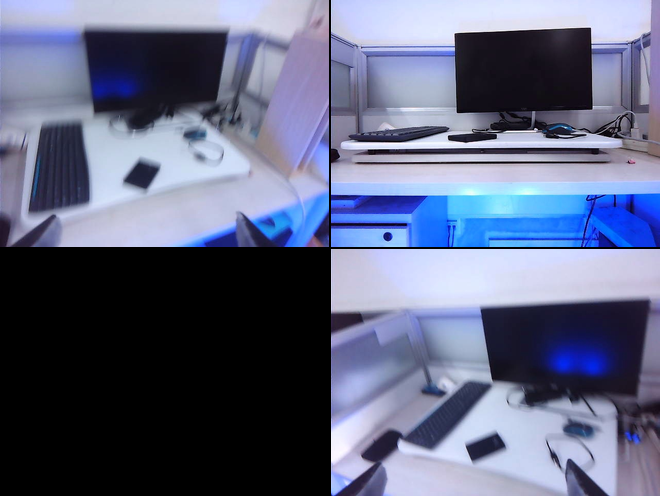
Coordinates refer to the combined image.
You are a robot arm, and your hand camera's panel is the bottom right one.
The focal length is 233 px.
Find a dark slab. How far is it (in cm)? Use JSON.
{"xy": [485, 446], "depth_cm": 77.5}
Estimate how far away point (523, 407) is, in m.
0.954
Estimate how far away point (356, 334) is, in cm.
91.9
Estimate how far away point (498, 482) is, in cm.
72.7
